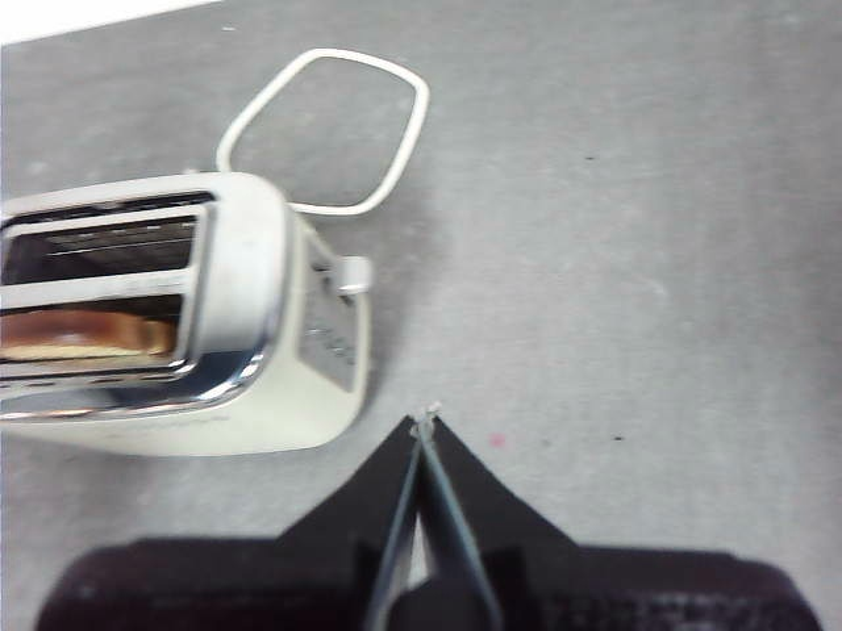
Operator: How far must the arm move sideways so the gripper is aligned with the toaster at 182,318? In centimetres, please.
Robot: Left 14.2cm
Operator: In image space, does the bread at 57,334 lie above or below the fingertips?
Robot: Above
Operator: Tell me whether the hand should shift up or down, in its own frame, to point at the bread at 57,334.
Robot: Down
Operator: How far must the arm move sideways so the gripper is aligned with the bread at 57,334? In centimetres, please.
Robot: Left 19.3cm
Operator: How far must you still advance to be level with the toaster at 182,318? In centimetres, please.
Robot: Roughly 20.2cm
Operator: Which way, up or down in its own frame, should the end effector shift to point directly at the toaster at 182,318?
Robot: Down
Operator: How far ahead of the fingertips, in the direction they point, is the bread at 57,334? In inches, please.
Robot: Roughly 6.6in
